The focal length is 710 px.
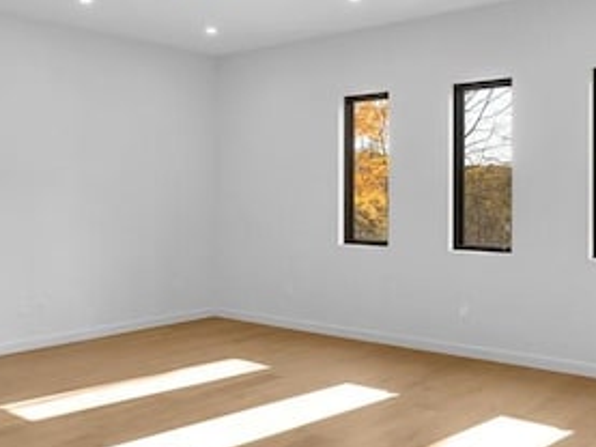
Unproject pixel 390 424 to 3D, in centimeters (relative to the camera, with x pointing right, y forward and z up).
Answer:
(54, 416, -117)

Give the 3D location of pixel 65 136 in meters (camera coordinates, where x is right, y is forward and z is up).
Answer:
(-2.09, 6.42, 0.79)

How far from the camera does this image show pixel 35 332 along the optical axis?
6.25m

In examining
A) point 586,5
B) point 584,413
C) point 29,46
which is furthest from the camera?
point 29,46

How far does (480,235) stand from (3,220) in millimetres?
4008

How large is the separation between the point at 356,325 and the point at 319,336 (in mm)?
384

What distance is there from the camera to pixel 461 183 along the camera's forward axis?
601 cm

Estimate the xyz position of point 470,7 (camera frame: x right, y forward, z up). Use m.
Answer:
(1.42, 5.73, 1.78)

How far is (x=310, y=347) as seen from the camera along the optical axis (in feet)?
20.6

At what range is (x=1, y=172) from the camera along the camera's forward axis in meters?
5.98

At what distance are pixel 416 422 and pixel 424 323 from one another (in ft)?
6.60

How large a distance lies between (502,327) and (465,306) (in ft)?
1.18

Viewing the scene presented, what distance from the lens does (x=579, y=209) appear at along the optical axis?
5.21 metres

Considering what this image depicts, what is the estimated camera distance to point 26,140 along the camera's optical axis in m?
6.14

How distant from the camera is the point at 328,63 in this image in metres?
6.79

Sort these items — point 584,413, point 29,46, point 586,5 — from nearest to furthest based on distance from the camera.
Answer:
point 584,413
point 586,5
point 29,46

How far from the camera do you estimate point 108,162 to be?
6.76m

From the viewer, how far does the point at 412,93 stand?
617cm

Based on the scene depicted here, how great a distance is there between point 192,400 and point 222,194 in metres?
3.44

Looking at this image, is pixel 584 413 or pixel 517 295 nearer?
pixel 584 413

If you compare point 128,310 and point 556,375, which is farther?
point 128,310

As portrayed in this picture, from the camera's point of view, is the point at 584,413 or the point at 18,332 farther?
the point at 18,332

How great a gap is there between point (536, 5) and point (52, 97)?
13.7 ft
